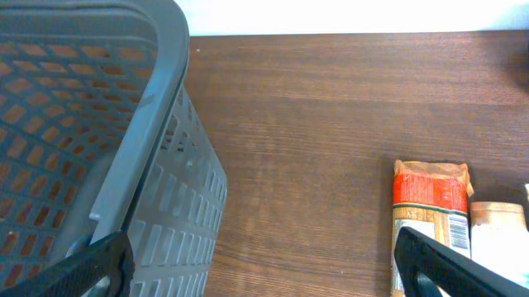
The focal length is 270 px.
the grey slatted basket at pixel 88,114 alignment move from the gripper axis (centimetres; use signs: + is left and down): 23.5, 4.2
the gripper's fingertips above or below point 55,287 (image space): above
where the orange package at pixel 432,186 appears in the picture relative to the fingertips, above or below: above
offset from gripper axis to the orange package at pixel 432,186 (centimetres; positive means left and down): -21.2, 11.9
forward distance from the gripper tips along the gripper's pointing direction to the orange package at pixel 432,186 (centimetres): 21.2
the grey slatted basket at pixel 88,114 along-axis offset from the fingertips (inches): 10.5
